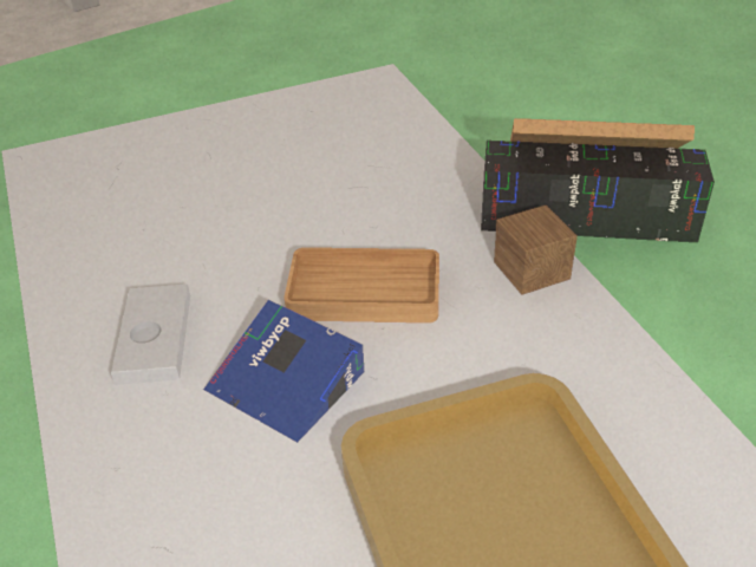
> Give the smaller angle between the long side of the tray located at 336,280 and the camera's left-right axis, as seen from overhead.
roughly 4°
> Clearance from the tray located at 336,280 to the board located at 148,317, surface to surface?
roughly 5.8 cm
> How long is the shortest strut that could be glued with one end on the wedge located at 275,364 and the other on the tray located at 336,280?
roughly 1.0 cm
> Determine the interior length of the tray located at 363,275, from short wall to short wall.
roughly 8.5 cm
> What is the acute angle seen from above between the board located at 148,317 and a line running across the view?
roughly 85°
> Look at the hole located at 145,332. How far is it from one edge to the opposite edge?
roughly 1.7 cm
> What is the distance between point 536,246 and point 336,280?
roughly 12.2 cm
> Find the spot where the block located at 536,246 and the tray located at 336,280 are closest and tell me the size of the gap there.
roughly 3.5 cm
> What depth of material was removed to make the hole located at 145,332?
roughly 0.5 cm
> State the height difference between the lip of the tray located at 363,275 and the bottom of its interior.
roughly 1.1 cm
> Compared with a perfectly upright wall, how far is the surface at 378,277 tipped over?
roughly 90°
